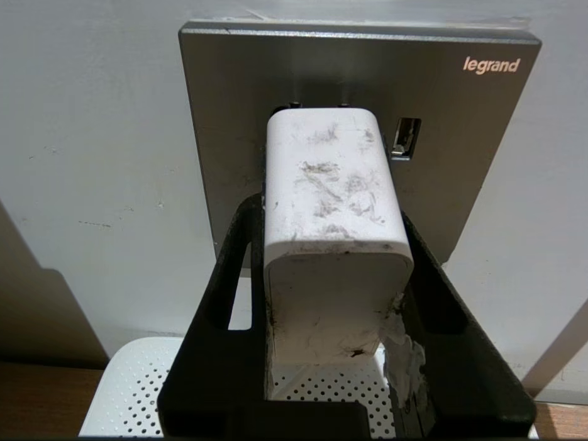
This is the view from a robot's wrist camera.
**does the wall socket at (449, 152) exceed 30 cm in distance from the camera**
no

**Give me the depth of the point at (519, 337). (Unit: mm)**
195 mm

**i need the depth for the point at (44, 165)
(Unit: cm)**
15.1 cm

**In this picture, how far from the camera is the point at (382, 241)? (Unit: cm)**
8.9 cm

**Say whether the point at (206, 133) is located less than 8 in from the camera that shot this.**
yes

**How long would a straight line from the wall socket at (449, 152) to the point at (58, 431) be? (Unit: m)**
0.252 m

